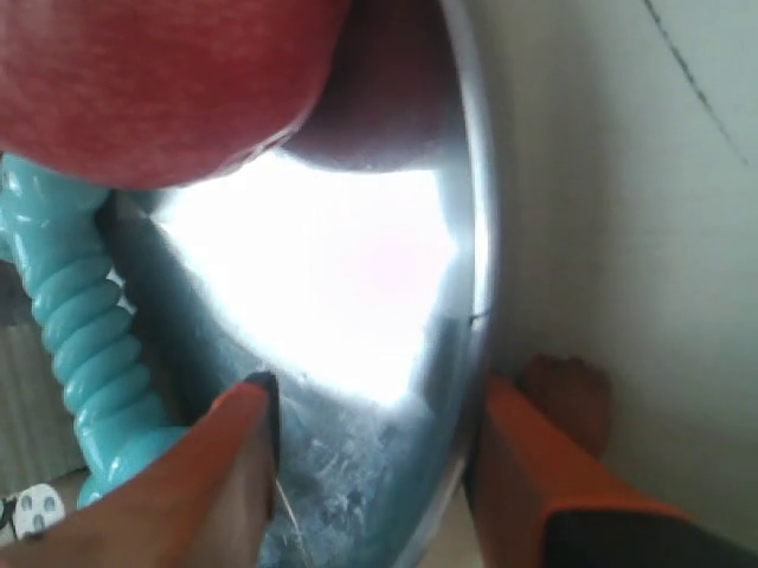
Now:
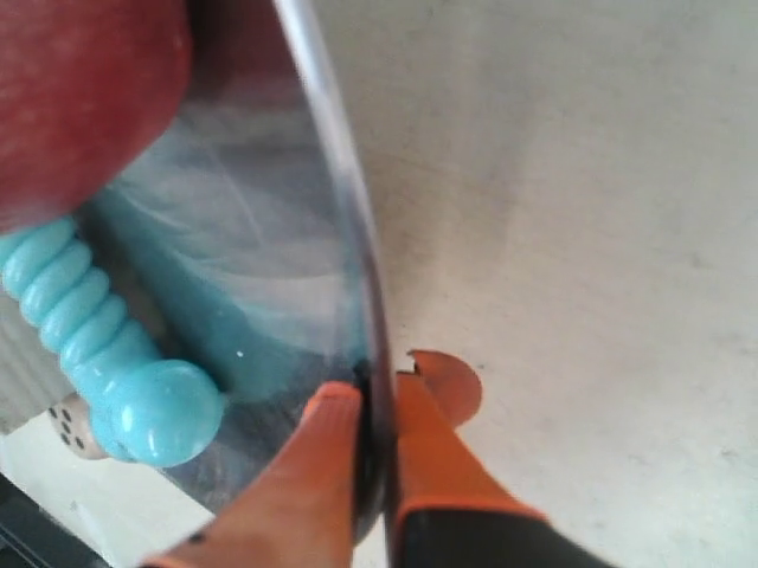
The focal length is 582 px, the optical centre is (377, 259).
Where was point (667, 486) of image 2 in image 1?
out of view
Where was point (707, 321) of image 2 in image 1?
out of view
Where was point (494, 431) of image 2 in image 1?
out of view
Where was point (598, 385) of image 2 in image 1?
out of view
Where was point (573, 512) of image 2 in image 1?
out of view
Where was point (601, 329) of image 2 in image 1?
out of view
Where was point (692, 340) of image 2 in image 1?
out of view
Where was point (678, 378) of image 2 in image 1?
out of view
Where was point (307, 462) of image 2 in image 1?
on the gripper
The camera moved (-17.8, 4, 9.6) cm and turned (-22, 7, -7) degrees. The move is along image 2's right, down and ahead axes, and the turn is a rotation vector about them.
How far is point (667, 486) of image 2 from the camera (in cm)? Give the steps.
Same point in image 1: out of view, so can't triangulate
Depth ≈ 16.2 cm
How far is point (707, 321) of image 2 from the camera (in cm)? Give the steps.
Same point in image 1: out of view, so can't triangulate
Depth ≈ 13.9 cm
